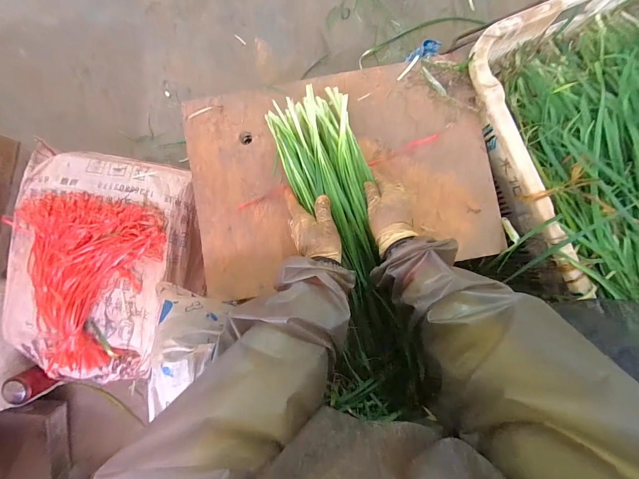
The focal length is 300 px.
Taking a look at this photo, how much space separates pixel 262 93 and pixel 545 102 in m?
0.51

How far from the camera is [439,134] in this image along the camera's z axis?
1.708ft

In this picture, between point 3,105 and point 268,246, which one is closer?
point 268,246

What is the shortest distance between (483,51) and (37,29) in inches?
48.52

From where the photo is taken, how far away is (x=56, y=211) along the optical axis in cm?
61.6

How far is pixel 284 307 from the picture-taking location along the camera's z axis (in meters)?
0.35

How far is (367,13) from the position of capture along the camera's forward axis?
0.86 metres

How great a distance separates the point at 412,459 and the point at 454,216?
1.216 feet

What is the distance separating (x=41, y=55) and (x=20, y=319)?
797mm

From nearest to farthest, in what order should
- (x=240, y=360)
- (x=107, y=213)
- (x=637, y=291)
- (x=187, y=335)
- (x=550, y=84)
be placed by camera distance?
(x=240, y=360), (x=187, y=335), (x=637, y=291), (x=550, y=84), (x=107, y=213)

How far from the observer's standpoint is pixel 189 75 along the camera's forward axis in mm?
879

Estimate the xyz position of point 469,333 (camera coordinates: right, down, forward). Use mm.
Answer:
(159, 100, 316)

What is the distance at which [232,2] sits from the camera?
87.1 cm

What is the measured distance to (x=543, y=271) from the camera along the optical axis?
556 mm

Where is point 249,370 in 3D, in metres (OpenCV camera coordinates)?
(-0.072, 0.134, 0.307)

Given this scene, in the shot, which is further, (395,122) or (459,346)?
(395,122)

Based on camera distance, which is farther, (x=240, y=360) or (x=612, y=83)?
(x=612, y=83)

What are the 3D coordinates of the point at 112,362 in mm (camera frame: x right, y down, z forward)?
(-465, 277, 670)

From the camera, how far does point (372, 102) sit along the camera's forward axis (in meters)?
0.53

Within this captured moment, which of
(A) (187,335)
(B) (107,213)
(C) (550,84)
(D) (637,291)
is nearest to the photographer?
(A) (187,335)

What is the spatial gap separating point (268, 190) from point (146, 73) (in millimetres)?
702

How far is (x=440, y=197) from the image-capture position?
1.694 ft

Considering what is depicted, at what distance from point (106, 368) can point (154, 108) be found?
0.71 meters
